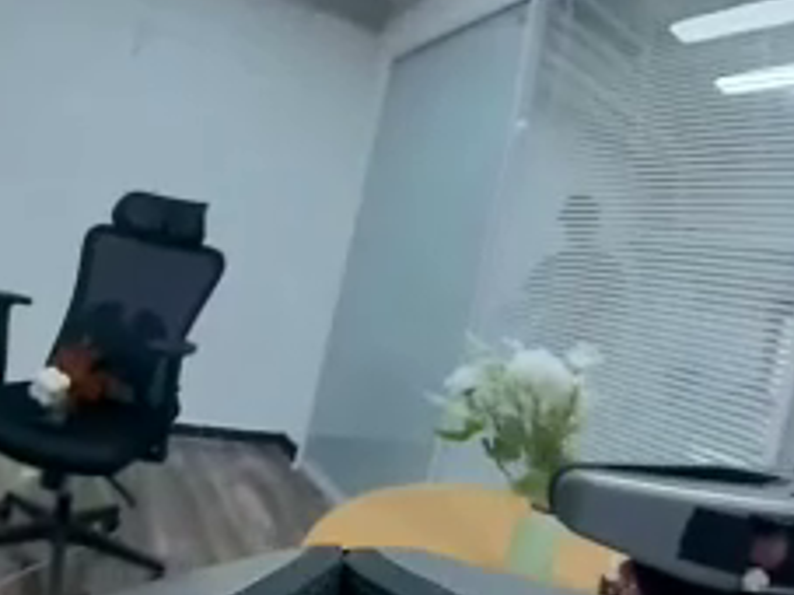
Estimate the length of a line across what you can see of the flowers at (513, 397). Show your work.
Real size: about 16.0 cm
Edges: (459, 364), (578, 437)
Size in the image = sqrt((578 - 459)^2 + (437 - 364)^2) = 140 px
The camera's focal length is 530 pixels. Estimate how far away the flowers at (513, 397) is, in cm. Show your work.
Distance = focal length * real size / size in the image = 530 * 16.0 / 140 = 60.6 cm
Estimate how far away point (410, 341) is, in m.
2.21
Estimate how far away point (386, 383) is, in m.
2.30
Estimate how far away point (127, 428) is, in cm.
140.4
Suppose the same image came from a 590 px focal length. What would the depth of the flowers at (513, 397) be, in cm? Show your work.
Distance = focal length * real size / size in the image = 590 * 16.0 / 140 = 67.4 cm
